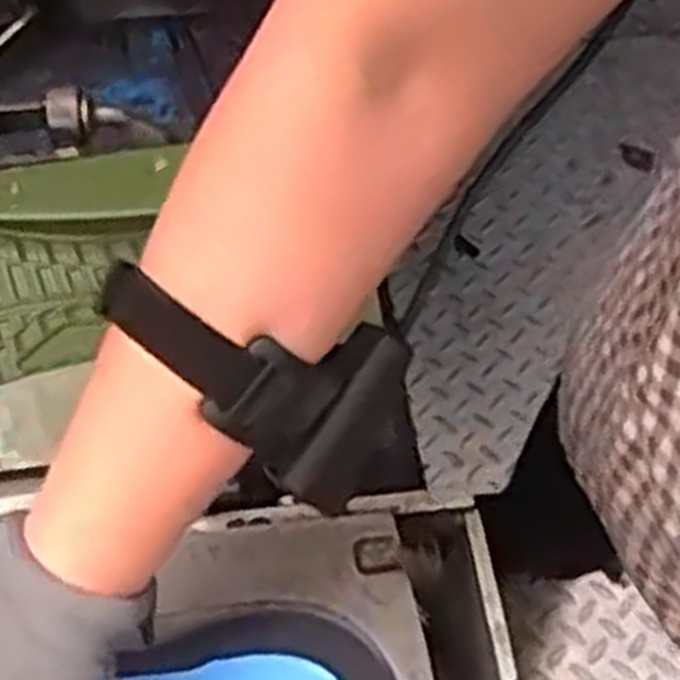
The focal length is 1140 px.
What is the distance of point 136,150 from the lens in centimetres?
61.3

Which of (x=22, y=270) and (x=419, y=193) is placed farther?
(x=22, y=270)

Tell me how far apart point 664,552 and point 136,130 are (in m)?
0.35

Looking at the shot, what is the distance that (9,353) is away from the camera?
584 millimetres

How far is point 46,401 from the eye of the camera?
55.3 centimetres

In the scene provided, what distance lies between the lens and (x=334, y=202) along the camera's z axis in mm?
370

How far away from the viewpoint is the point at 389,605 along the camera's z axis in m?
0.50

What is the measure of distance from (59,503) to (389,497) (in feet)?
0.60

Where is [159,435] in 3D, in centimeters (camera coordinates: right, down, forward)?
(-6.1, 3.1, 38.3)

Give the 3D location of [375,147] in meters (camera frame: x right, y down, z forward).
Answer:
(0.011, -0.063, 0.365)

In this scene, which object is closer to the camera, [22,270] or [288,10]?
[288,10]

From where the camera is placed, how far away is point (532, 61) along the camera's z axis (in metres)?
0.36

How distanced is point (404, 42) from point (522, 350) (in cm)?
119.1

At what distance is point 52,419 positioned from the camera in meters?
0.55

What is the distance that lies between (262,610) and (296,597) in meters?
0.01

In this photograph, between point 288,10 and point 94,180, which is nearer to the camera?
point 288,10

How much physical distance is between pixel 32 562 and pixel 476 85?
21.8cm

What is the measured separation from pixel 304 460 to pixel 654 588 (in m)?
0.30

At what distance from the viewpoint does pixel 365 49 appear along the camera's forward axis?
35.0 centimetres

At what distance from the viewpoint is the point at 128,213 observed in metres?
0.60

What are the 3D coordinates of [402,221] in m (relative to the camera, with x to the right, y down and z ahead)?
(0.021, -0.041, 0.384)
